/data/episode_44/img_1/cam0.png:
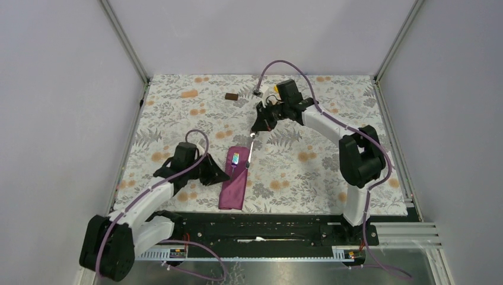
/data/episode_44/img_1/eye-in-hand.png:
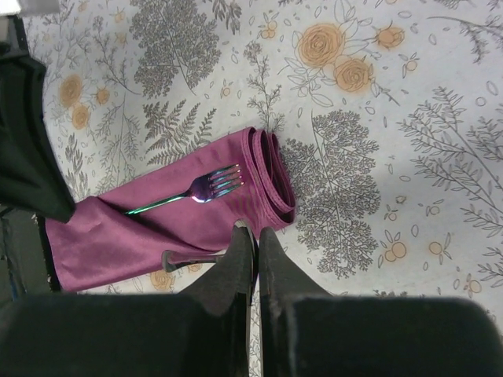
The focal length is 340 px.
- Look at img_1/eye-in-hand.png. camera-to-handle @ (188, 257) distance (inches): 11.8
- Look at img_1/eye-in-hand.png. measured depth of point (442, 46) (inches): 9.7
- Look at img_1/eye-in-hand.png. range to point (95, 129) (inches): 15.2
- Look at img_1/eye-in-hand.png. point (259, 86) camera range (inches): 12.0
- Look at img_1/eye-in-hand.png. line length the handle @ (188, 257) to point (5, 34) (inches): 8.1
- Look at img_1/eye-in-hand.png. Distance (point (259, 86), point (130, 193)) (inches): 6.3
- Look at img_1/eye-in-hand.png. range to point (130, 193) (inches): 13.1
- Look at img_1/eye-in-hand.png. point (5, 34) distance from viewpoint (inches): 8.7
